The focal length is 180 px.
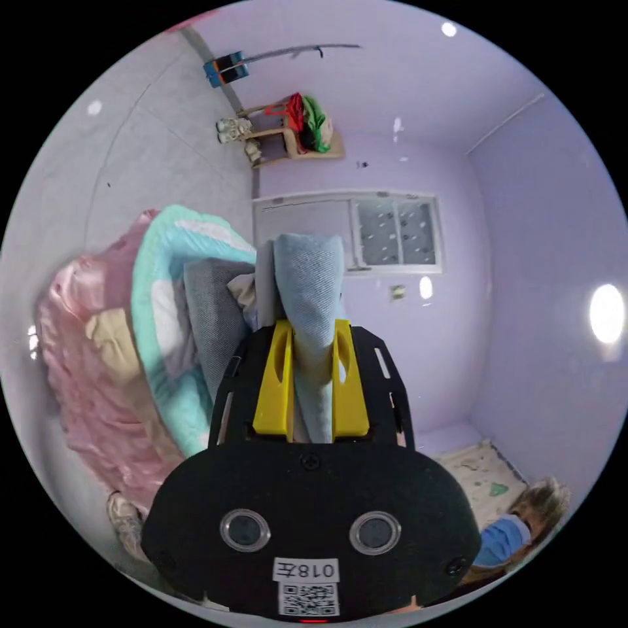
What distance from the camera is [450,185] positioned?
1.780 metres

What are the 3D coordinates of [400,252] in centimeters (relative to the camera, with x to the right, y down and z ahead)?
(104.1, -80.8, 203.0)

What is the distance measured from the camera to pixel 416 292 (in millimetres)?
2086

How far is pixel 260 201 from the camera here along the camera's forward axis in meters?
1.976

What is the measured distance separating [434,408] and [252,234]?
3.653 meters

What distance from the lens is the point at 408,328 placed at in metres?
2.163

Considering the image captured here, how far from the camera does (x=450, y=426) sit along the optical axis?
241.7 cm

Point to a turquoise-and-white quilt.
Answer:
(157, 307)

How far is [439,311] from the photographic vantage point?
211.9 centimetres

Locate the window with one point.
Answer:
(392,232)

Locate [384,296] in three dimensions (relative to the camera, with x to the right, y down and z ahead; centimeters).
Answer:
(83.1, -27.5, 210.3)

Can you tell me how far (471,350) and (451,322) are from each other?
0.704m

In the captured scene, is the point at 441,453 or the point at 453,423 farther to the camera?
the point at 453,423

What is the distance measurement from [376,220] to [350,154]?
1.010 metres

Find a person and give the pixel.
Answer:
(517, 530)

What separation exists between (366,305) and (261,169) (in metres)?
2.243

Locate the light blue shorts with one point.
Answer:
[313, 288]

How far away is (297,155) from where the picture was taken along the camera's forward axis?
5.669 feet

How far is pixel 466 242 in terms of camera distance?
1935 millimetres

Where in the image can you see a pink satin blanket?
(78, 366)

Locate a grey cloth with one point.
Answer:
(209, 314)

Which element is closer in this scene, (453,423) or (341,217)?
(341,217)
